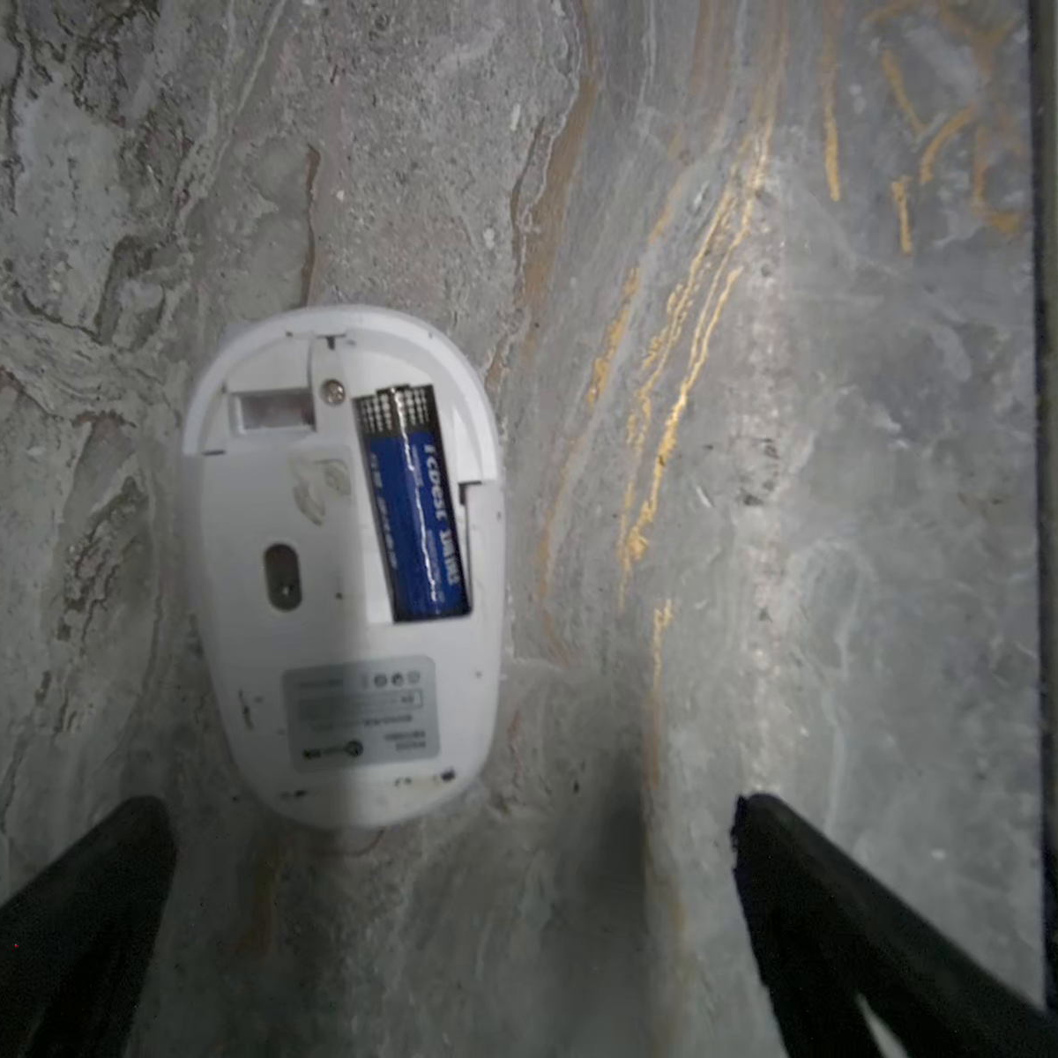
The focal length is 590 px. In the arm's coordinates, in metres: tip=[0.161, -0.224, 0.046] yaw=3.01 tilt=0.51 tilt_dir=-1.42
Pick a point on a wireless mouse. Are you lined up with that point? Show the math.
Wireless mouse: pixel (333, 614)
Spot straight below the gripper: (474, 775)
Gap right in the picture: about -0.025 m
Gap up in the picture: about 0.031 m
Picture right, in the arm's axes = (cos(yaw), sin(yaw)) = (cos(3.01), sin(3.01)) = (-0.991, 0.131)
Picture up, in the arm's axes = (-sin(yaw), cos(yaw)) = (-0.131, -0.991)
Move = gap right * picture right + gap up * picture up = -0.025 * (-0.991, 0.131) + 0.031 * (-0.131, -0.991) = (0.021, -0.034) m
New position = tip + move = (0.161, -0.224) + (0.021, -0.034) = (0.182, -0.258) m
Distance to move = sqrt(0.021^2 + (-0.034)^2) = 0.040 m
Lined up (within 0.02 m)? 0.040 >= 0.02, so no
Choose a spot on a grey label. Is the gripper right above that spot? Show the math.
Grey label: pixel (361, 712)
Spot straight below the gripper: (474, 775)
Gap right in the picture: about -0.022 m
Gap up in the picture: about 0.013 m
Picture right, in the arm's axes = (cos(yaw), sin(yaw)) = (cos(3.01), sin(3.01)) = (-0.991, 0.131)
Picture up, in the arm's axes = (-sin(yaw), cos(yaw)) = (-0.131, -0.991)
Move = gap right * picture right + gap up * picture up = -0.022 * (-0.991, 0.131) + 0.013 * (-0.131, -0.991) = (0.020, -0.016) m
New position = tip + move = (0.161, -0.224) + (0.020, -0.016) = (0.181, -0.240) m
Distance to move = sqrt(0.020^2 + (-0.016)^2) = 0.026 m
Lined up (within 0.02 m)? 0.026 >= 0.02, so no
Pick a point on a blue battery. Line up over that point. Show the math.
Blue battery: pixel (413, 505)
Spot straight below the gripper: (474, 775)
Gap right in the picture: about -0.011 m
Gap up in the picture: about 0.050 m
Picture right, in the arm's axes = (cos(yaw), sin(yaw)) = (cos(3.01), sin(3.01)) = (-0.991, 0.131)
Picture up, in the arm's axes = (-sin(yaw), cos(yaw)) = (-0.131, -0.991)
Move = gap right * picture right + gap up * picture up = -0.011 * (-0.991, 0.131) + 0.050 * (-0.131, -0.991) = (0.004, -0.051) m
New position = tip + move = (0.161, -0.224) + (0.004, -0.051) = (0.165, -0.275) m
Distance to move = sqrt(0.004^2 + (-0.051)^2) = 0.051 m
Lined up to begin with (within 0.02 m)? 0.051 >= 0.02, so no
